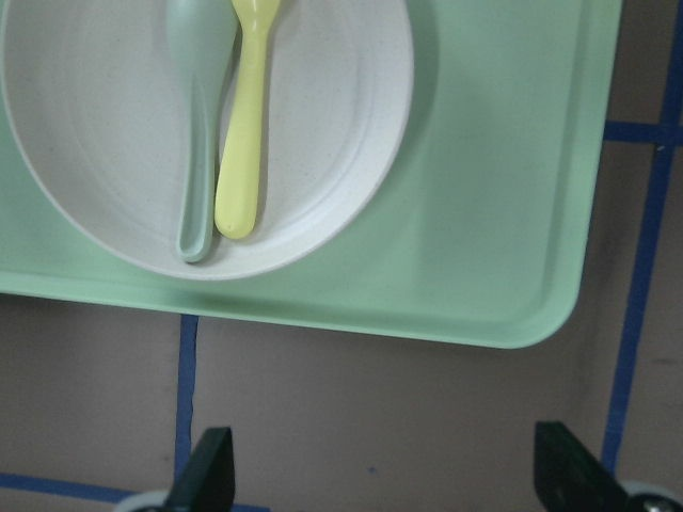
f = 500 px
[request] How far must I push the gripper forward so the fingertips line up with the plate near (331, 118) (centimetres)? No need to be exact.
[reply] Estimated 9 cm.
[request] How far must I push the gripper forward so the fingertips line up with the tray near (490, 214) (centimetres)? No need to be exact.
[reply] Estimated 9 cm.
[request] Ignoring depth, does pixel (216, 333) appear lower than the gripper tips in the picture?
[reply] No.
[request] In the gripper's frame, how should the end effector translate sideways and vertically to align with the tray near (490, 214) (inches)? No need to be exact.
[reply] You'd move 2 in right and 3 in up.
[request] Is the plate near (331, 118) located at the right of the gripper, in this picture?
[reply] no
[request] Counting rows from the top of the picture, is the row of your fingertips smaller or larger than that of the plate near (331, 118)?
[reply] The row number is larger for the fingertips.
